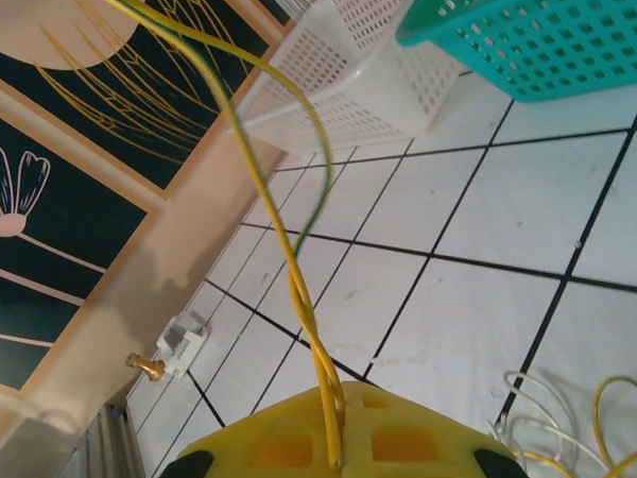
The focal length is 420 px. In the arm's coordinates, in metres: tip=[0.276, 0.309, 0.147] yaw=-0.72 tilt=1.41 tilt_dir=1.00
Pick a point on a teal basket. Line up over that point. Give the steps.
Teal basket: pixel (545, 46)
Going straight down, the gripper lands: below the picture
Gap right in the picture ~ 0.108 m
Gap up in the picture ~ 0.217 m
Picture right, in the arm's axes = (cos(yaw), sin(yaw)) = (cos(-0.72), sin(-0.72)) = (0.752, -0.659)
Picture up, in the arm's axes = (-sin(yaw), cos(yaw)) = (0.659, 0.752)
Move = gap right * picture right + gap up * picture up = 0.108 * (0.752, -0.659) + 0.217 * (0.659, 0.752) = (0.224, 0.092) m
Goal = tip + move = (0.276, 0.309) + (0.224, 0.092) = (0.500, 0.401) m
Length of the move = sqrt(0.224**2 + 0.092**2) = 0.242 m
Lined up already (within 0.02 m)? 0.242 >= 0.02, so no
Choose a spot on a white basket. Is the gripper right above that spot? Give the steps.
White basket: pixel (375, 90)
Going straight down, the gripper lands: below the picture
Gap right in the picture ~ 0.007 m
Gap up in the picture ~ 0.294 m
Picture right, in the arm's axes = (cos(yaw), sin(yaw)) = (cos(-0.72), sin(-0.72)) = (0.752, -0.659)
Picture up, in the arm's axes = (-sin(yaw), cos(yaw)) = (0.659, 0.752)
Move = gap right * picture right + gap up * picture up = 0.007 * (0.752, -0.659) + 0.294 * (0.659, 0.752) = (0.199, 0.216) m
Goal = tip + move = (0.276, 0.309) + (0.199, 0.216) = (0.475, 0.525) m
Length of the move = sqrt(0.199**2 + 0.216**2) = 0.294 m
Lined up (within 0.02 m)? 0.294 >= 0.02, so no
